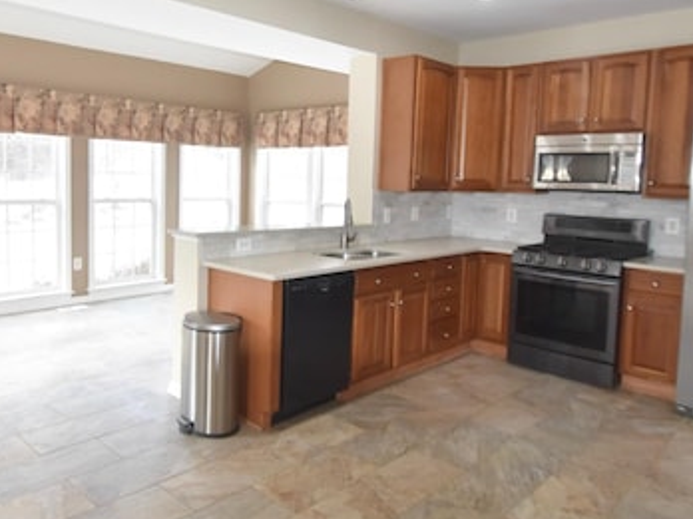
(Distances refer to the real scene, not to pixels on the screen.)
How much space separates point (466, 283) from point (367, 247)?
878 millimetres

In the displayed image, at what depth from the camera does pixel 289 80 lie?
7021 millimetres

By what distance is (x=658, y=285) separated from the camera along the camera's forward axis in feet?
13.8

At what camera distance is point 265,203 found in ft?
24.7

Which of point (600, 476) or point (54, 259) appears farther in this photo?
point (54, 259)

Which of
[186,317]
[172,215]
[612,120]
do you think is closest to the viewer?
[186,317]

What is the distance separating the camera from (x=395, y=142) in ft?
15.6

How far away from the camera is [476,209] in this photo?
18.6 ft

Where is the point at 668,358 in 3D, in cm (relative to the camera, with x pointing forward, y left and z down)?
(421, -212, 65)

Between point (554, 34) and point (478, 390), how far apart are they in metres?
3.02

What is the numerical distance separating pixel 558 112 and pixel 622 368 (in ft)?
6.49

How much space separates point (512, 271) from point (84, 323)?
12.8 feet

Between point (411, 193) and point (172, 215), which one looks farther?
point (172, 215)

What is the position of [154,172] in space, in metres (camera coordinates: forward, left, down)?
(6.73, 2.32, -1.06)

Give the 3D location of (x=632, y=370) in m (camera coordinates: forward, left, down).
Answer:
(4.36, -1.96, 0.76)

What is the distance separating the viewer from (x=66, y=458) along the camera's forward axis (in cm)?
288

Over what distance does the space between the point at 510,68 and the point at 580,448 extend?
3.05 m

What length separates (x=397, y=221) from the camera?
5.18 meters

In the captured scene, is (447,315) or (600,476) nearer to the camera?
(600,476)

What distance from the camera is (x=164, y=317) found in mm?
5784

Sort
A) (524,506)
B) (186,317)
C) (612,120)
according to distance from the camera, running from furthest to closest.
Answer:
(612,120) > (186,317) > (524,506)

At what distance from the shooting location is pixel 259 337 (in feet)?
10.9

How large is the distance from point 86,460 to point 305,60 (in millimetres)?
3536
